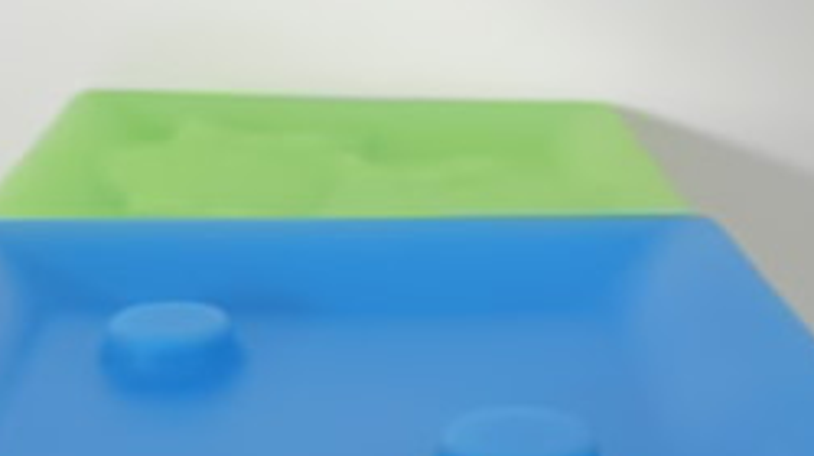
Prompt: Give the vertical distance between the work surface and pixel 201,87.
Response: 0 millimetres.

